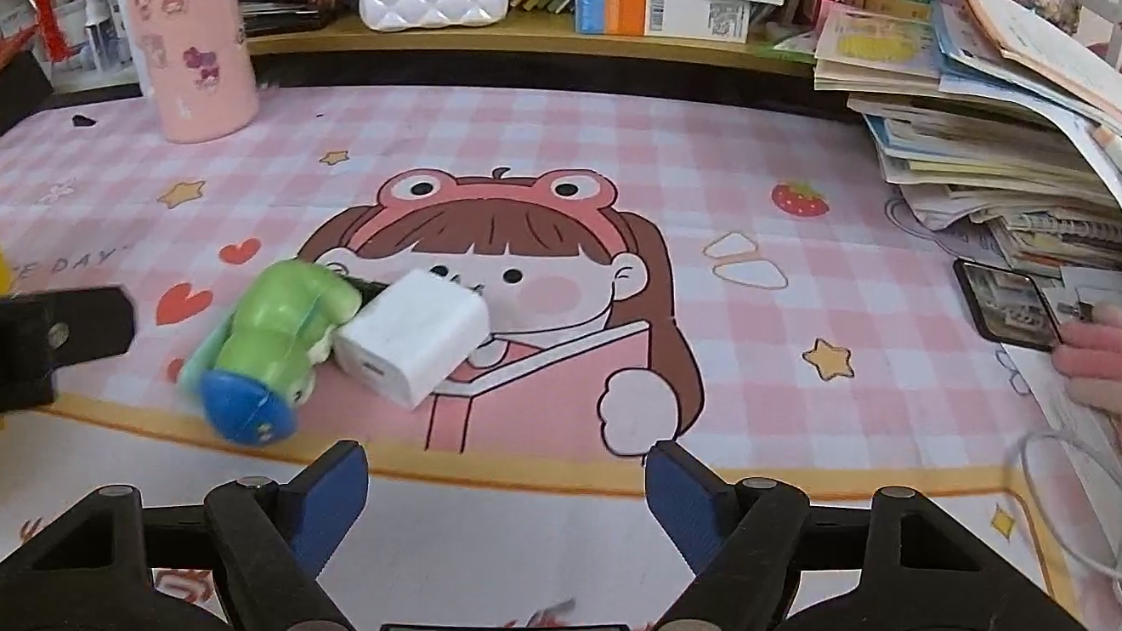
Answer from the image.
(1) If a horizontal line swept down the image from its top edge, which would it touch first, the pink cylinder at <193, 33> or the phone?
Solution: The pink cylinder
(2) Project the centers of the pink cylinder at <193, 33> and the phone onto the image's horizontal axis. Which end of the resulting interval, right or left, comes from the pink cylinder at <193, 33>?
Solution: Left
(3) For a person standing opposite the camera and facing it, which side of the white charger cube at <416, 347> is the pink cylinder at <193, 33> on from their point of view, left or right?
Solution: Right
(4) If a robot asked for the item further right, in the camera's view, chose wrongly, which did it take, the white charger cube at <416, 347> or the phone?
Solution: The white charger cube
